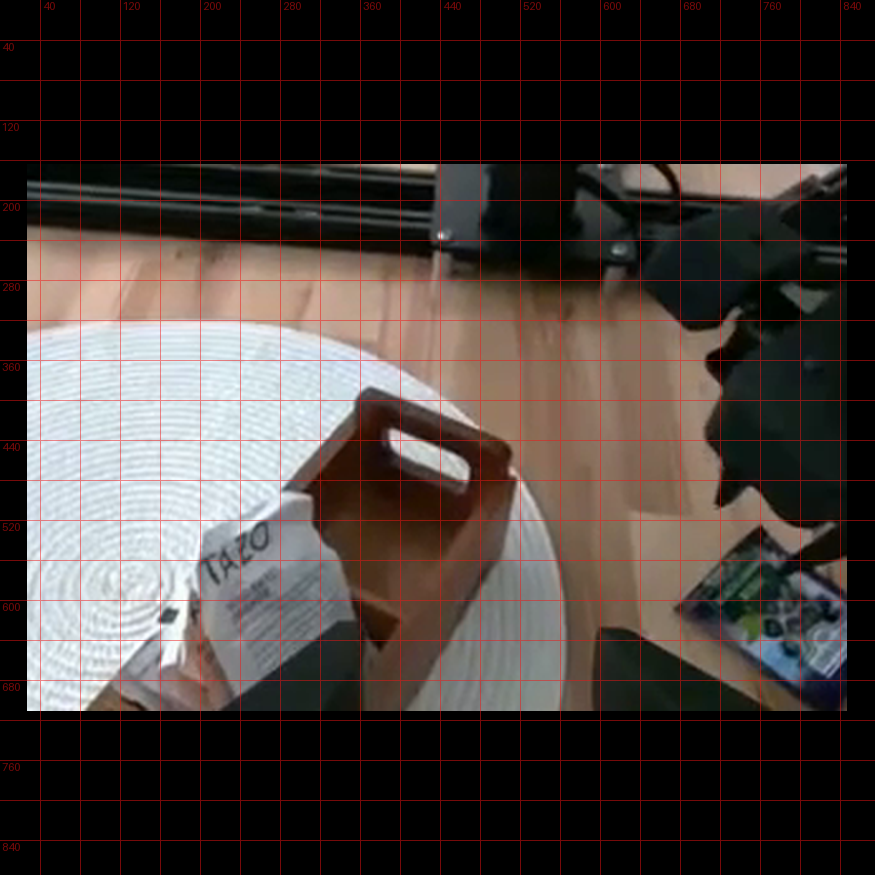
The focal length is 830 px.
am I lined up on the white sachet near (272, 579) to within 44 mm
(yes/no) No.
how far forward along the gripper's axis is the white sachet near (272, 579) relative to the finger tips 147 mm.
